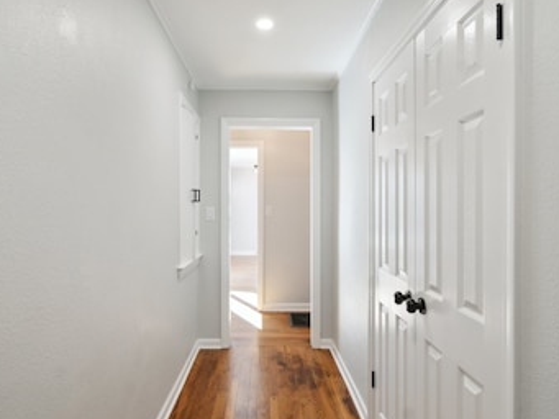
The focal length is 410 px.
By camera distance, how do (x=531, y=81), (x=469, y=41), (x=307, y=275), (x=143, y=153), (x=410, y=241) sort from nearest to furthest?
(x=531, y=81)
(x=469, y=41)
(x=410, y=241)
(x=143, y=153)
(x=307, y=275)

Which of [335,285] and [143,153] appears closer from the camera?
[143,153]

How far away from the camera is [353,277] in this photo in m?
2.81

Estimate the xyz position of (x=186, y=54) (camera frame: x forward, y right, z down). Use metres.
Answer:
(2.92, -0.67, -1.11)

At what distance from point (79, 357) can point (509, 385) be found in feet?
4.10

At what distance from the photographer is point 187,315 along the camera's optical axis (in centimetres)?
327

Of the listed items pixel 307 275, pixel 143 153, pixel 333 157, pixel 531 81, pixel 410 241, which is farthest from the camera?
pixel 307 275

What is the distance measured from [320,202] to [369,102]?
1.45m

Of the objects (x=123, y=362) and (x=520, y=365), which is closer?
(x=520, y=365)

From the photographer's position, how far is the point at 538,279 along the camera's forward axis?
0.91m

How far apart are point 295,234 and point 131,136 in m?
3.28

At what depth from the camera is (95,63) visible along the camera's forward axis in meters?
1.44

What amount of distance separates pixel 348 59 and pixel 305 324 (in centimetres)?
280

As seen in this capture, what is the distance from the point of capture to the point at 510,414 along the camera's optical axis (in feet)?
3.20

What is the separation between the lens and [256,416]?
2488mm

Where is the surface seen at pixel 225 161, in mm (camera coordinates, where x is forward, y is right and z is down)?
(3693, -493, -438)

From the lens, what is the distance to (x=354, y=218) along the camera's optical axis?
278 cm

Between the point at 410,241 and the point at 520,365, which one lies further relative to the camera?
the point at 410,241

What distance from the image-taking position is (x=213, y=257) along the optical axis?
374 cm

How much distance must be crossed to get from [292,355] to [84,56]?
294cm

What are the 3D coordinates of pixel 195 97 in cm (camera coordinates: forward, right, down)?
(360, -74, -99)

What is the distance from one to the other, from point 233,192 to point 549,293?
9185mm

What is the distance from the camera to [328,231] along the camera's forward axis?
3727mm
